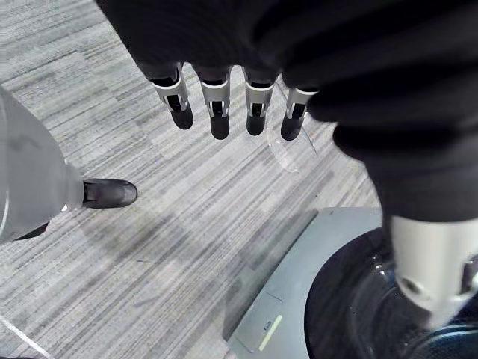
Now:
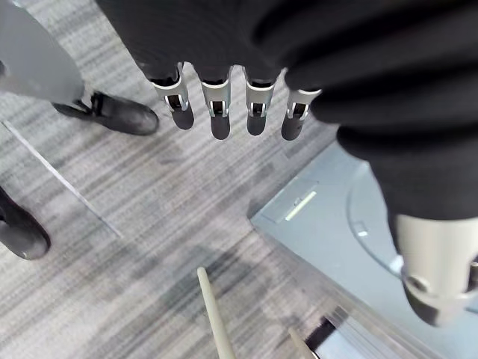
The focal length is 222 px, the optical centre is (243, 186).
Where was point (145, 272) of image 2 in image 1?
out of view
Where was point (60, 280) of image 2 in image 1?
out of view
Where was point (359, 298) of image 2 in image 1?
out of view
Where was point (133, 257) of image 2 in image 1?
out of view
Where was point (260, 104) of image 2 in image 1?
on the gripper
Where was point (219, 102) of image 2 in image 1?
on the gripper
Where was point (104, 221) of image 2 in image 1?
out of view
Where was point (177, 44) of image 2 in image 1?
on the gripper
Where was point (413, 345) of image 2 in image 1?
out of view
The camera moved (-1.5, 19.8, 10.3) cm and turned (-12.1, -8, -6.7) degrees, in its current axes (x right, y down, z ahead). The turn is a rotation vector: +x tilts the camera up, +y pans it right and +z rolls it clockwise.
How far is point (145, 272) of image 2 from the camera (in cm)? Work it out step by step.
Same point in image 1: out of view, so can't triangulate
Depth by eye ≈ 55.3 cm
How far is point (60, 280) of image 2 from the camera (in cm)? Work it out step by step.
Same point in image 1: out of view, so can't triangulate
Depth by eye ≈ 51.7 cm
